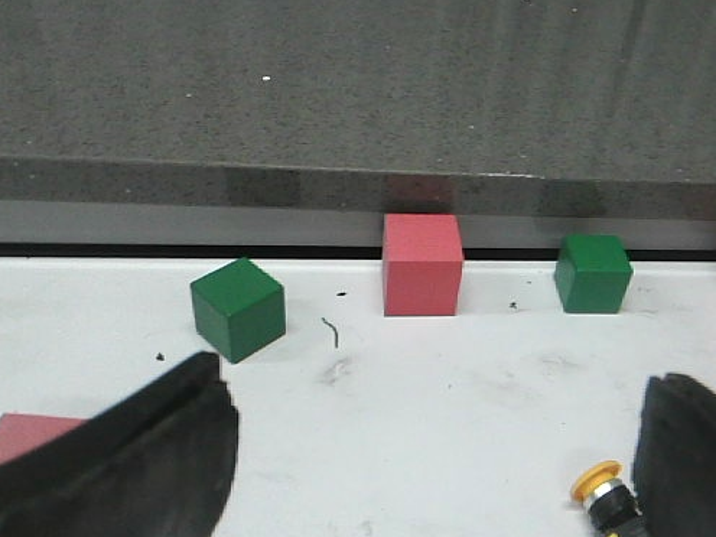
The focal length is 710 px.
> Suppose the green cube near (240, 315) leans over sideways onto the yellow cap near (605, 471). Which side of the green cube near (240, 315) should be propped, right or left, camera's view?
right
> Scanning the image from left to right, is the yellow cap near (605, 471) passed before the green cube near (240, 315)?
no
